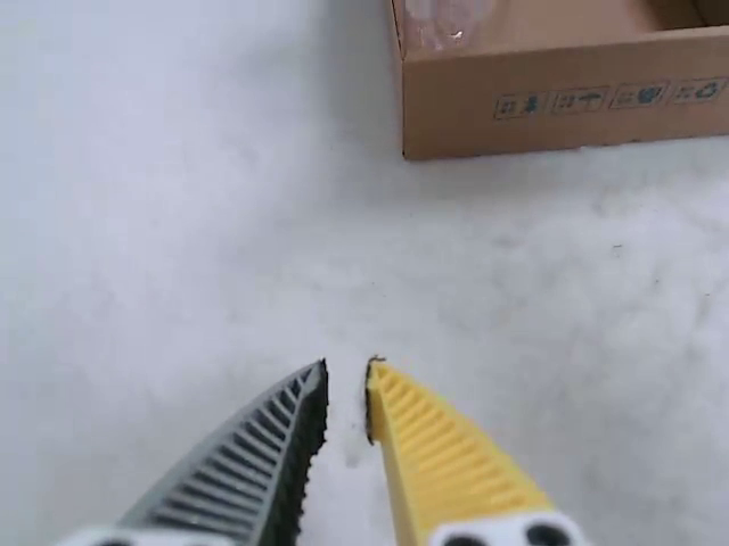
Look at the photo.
Query: How far off is the spot at x=630, y=42 from whoever took this picture?
Result: 17.8 cm
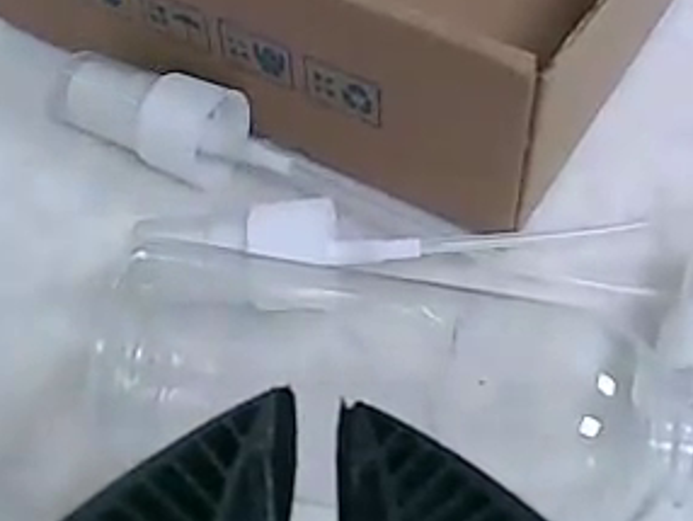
Query: How far off is the spot at x=313, y=379 from whoever took this picture?
Result: 22.5 cm
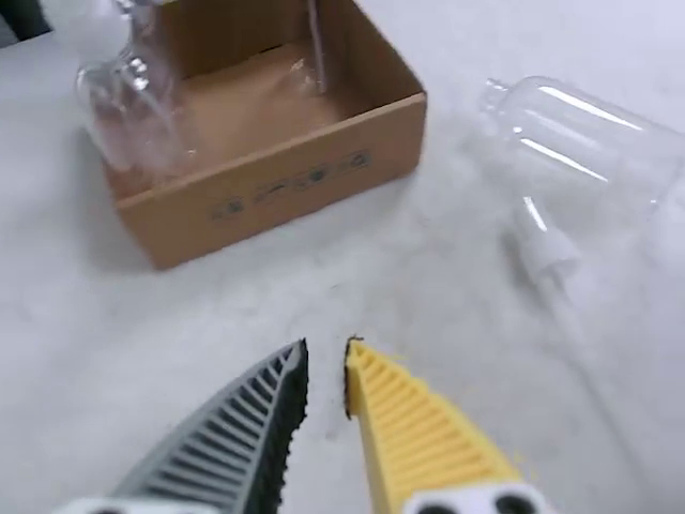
Query: How far off is the spot at x=330, y=50 from whoever took this picture?
Result: 32.8 cm
